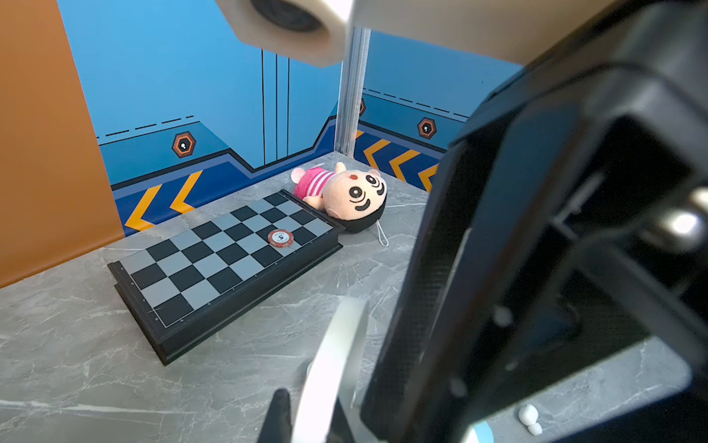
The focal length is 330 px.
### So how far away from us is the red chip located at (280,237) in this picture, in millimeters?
Estimated at 508 mm.

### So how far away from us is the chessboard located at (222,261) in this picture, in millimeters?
Estimated at 447 mm.

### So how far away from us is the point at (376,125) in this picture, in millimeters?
Estimated at 876 mm.

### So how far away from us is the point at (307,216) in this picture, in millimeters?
Estimated at 565 mm.

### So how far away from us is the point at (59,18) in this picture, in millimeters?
Estimated at 358 mm.

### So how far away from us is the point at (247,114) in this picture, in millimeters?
Estimated at 655 mm.

